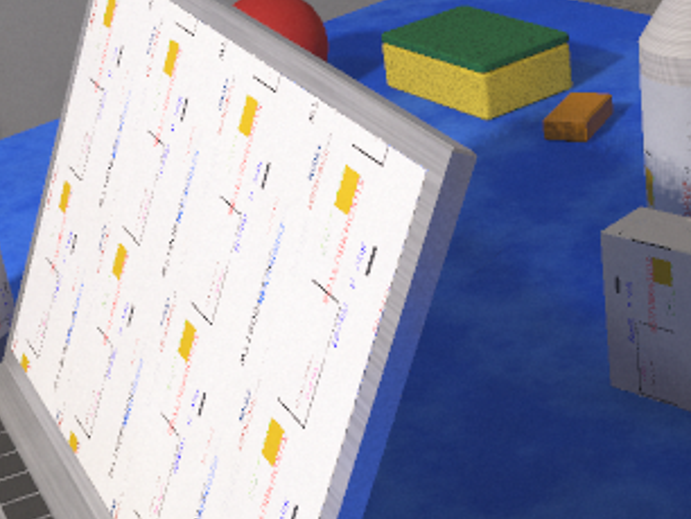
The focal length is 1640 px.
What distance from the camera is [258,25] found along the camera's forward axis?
21.94 inches

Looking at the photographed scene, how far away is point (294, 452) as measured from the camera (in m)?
0.484

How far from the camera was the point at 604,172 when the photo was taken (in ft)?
2.907

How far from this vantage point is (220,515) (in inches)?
20.61

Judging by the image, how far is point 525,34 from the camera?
100.0 cm

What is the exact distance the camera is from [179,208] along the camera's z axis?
0.589 metres

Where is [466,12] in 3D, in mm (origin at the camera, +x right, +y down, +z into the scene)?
(77, -157, 1057)

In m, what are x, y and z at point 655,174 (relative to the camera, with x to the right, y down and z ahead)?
(0.149, -0.040, 0.789)

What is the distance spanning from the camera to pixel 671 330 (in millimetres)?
645

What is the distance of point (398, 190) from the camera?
0.452 m

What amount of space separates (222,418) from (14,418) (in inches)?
7.86

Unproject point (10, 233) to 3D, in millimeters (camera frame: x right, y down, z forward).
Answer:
(-189, -15, 924)

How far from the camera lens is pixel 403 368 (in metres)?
0.448
